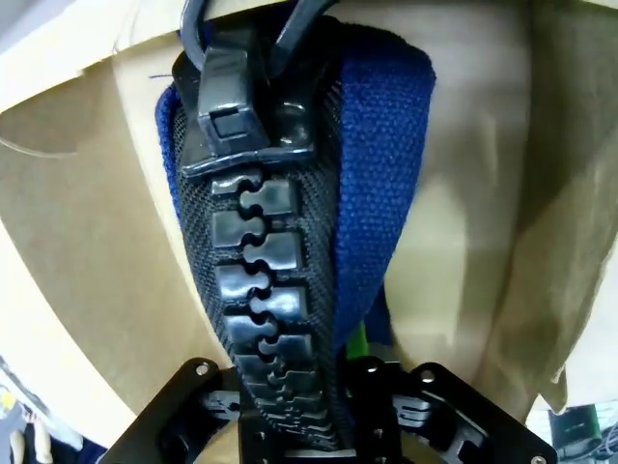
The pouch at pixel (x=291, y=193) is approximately 42 millimetres in width.
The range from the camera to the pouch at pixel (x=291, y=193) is 58 millimetres.
